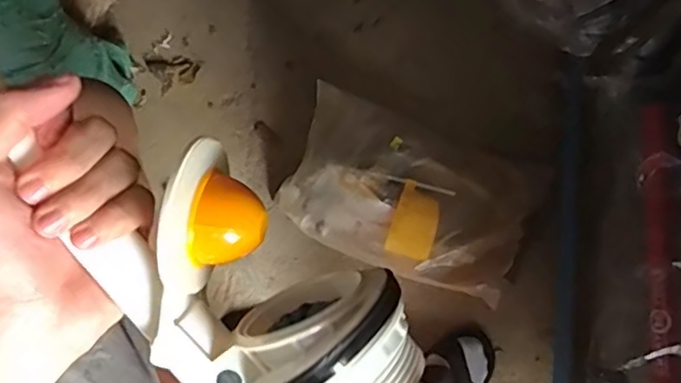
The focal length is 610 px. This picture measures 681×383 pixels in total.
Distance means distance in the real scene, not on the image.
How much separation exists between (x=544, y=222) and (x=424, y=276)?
216 millimetres

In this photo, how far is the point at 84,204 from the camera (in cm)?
26.4

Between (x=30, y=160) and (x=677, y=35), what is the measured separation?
2.619 ft

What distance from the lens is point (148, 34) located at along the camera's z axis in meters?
1.033

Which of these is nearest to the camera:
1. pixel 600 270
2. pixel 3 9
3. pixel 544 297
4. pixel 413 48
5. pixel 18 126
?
pixel 18 126

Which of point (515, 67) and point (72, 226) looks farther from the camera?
point (515, 67)

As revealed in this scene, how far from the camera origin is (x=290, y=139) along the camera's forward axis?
3.358 feet

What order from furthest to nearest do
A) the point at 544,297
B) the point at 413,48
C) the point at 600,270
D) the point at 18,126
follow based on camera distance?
the point at 413,48 → the point at 544,297 → the point at 600,270 → the point at 18,126

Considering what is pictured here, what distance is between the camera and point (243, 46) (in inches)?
41.15

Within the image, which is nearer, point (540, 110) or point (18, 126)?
point (18, 126)

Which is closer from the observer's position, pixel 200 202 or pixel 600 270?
pixel 200 202

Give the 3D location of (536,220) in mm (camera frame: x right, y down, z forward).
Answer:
(310, 46, 972)

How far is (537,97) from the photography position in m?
1.019

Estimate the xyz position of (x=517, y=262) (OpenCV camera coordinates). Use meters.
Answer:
(0.284, 0.114, 0.983)

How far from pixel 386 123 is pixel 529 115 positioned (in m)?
0.264

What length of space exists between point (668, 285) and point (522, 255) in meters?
0.260

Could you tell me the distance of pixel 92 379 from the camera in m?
0.449

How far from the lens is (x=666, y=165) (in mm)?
757

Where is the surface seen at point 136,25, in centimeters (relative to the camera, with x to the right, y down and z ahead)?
(-34.6, -28.1, 103.9)

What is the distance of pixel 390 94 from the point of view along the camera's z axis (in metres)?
1.060

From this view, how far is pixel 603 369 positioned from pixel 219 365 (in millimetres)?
626

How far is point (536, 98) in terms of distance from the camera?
1.019 metres

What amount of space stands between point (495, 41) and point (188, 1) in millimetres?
528
